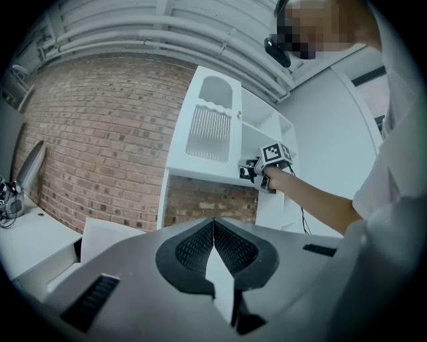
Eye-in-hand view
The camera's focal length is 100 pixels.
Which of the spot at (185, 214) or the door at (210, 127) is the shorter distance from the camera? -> the door at (210, 127)
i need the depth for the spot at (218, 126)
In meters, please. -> 0.44 m
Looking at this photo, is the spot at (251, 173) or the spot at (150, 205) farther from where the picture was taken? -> the spot at (150, 205)
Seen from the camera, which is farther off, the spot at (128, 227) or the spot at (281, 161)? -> the spot at (128, 227)
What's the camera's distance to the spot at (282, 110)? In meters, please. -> 1.26 m
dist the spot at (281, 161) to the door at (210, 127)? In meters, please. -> 0.31 m
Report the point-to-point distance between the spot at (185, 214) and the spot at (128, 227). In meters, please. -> 0.39 m
